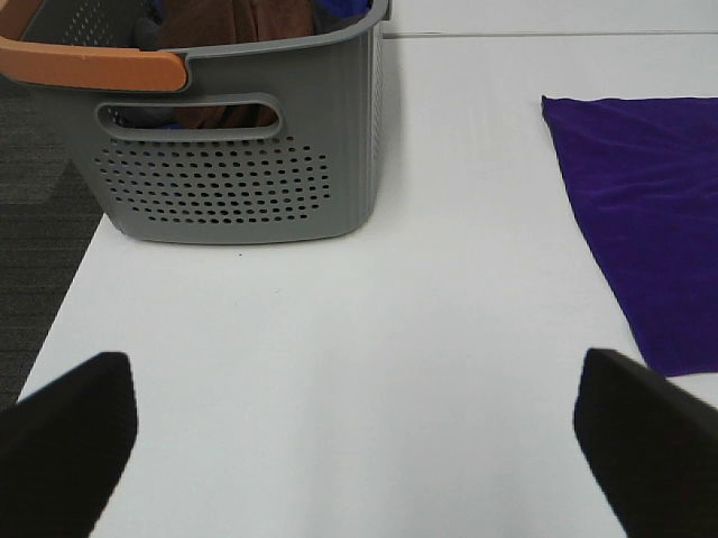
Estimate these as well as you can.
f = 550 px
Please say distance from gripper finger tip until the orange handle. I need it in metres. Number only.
0.297
